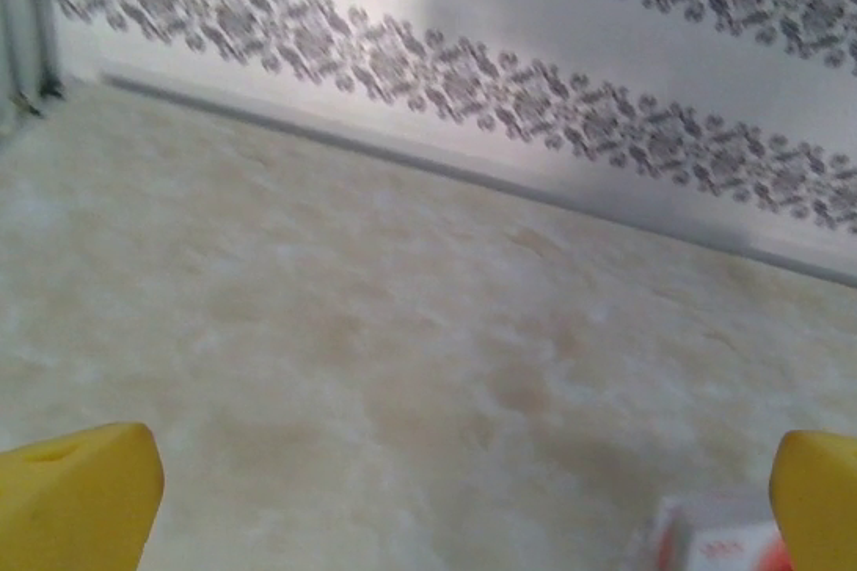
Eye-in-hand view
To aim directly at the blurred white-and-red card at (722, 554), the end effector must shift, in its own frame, down.
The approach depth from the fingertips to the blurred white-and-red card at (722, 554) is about 9 centimetres.
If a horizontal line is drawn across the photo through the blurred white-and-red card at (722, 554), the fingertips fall above it.
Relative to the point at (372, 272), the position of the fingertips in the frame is lower.
